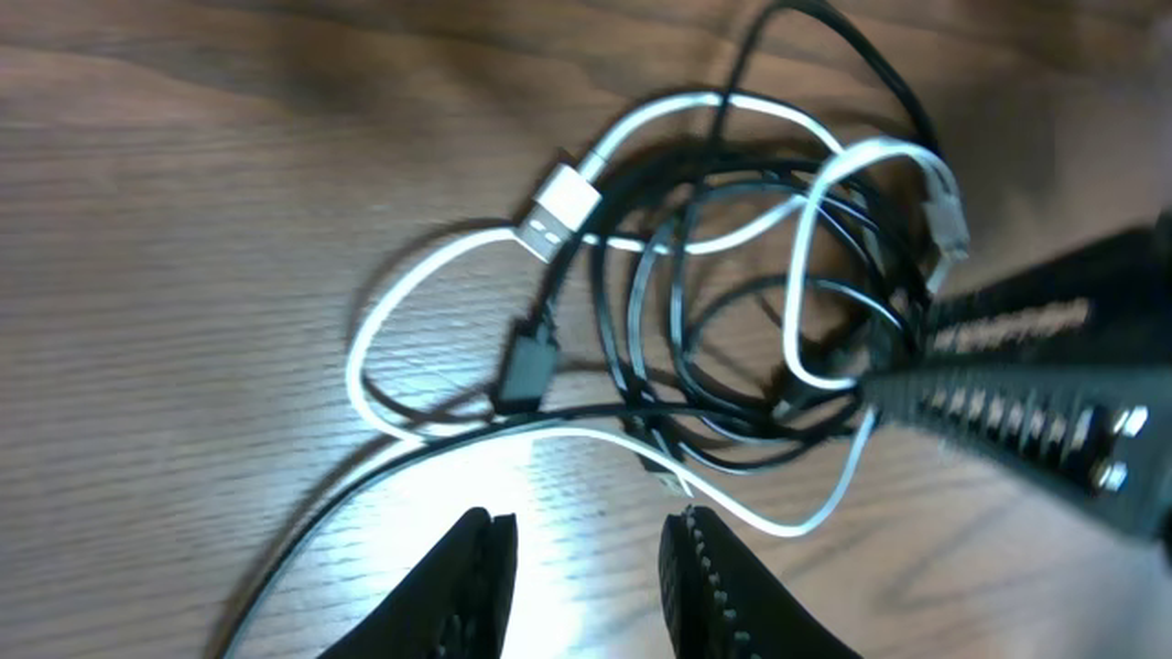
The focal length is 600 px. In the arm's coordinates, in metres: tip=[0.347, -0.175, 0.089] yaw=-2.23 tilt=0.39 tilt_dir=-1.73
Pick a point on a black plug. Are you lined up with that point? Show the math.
Black plug: pixel (531, 356)
Going straight down, the gripper lands at: (480, 358)
Gap right in the image ≈ 0.015 m
Gap up in the image ≈ 0.000 m
Image right, in the arm's axes = (cos(yaw), sin(yaw)) = (cos(-2.23), sin(-2.23)) = (-0.612, -0.790)
Image up, in the arm's axes = (-sin(yaw), cos(yaw)) = (0.790, -0.612)
Move = gap right * image right + gap up * image up = 0.015 * (-0.612, -0.790) + 0.000 * (0.790, -0.612) = (-0.009, -0.012) m
New position = tip + move = (0.347, -0.175) + (-0.009, -0.012) = (0.338, -0.187) m
Distance to move = sqrt((-0.009)^2 + (-0.012)^2) = 0.015 m
Lined up (within 0.02 m)? 0.015 < 0.02, so yes
